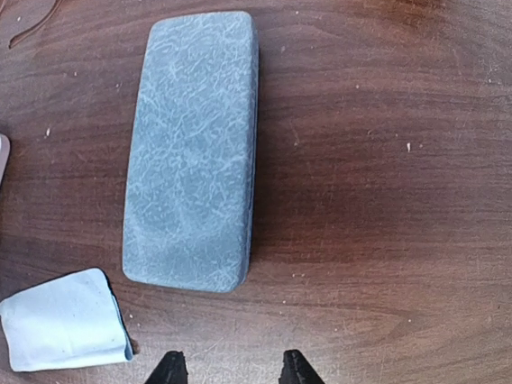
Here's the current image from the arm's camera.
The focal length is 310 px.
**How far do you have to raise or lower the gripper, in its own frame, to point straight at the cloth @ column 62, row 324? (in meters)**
down by 0.080 meters

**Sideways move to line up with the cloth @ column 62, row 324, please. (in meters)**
left by 0.129 meters

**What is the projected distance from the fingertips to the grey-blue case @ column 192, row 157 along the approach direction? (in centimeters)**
8.7 centimeters

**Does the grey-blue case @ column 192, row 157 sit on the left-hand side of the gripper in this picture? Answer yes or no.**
yes

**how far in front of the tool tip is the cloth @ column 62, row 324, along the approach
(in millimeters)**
81 millimeters

